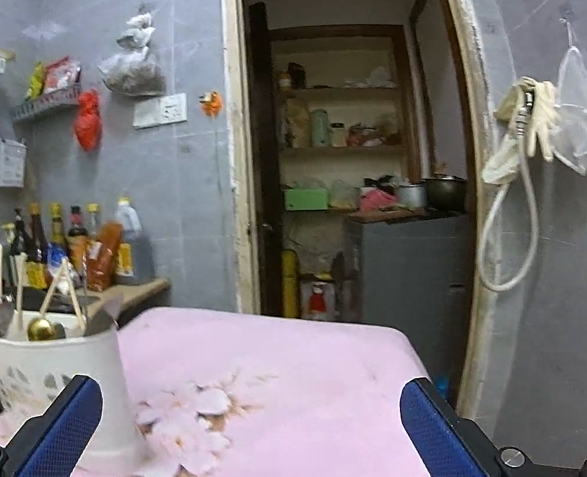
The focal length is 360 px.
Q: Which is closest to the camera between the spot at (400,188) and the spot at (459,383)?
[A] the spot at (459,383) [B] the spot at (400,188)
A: [A]
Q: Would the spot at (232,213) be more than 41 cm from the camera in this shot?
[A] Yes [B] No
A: [A]
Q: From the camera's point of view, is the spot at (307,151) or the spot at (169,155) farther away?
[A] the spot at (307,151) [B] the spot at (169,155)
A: [A]
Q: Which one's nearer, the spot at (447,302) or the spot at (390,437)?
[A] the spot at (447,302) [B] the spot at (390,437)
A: [B]
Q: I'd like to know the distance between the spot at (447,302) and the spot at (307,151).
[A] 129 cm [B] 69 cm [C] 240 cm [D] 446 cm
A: [A]
